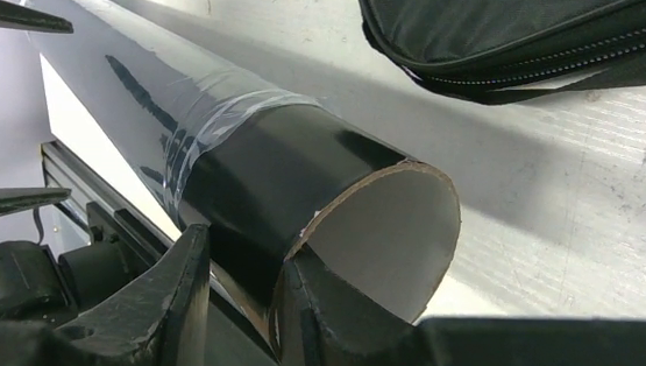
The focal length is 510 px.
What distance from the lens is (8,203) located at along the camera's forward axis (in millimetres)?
231

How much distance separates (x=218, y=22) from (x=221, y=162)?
18.5 centimetres

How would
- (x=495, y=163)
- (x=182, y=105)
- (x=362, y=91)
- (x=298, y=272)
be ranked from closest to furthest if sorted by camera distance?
(x=298, y=272), (x=182, y=105), (x=495, y=163), (x=362, y=91)

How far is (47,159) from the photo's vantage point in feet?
2.158

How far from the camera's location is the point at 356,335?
7.2 centimetres

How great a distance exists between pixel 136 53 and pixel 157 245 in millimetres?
276

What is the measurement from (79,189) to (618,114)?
55.5 cm

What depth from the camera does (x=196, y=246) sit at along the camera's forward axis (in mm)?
121

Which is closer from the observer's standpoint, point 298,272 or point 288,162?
point 298,272

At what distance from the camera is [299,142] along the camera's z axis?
138 mm

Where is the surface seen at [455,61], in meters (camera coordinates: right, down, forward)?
(0.042, -0.039, 0.170)

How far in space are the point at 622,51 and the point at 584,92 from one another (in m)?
0.021

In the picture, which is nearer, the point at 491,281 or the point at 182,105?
the point at 182,105

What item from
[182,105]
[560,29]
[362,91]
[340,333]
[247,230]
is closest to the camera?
[340,333]

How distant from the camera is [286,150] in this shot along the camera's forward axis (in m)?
0.136

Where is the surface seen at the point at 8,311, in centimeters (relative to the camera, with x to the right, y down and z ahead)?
(-25.9, 10.7, 38.5)

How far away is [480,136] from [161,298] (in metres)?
0.144

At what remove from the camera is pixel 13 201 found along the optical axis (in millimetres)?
233

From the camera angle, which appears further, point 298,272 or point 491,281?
point 491,281

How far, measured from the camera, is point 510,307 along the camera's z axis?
0.668ft

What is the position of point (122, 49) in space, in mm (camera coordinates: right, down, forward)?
(-92, -61, 221)

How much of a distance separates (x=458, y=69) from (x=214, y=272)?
0.102 m

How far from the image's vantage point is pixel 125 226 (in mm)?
486
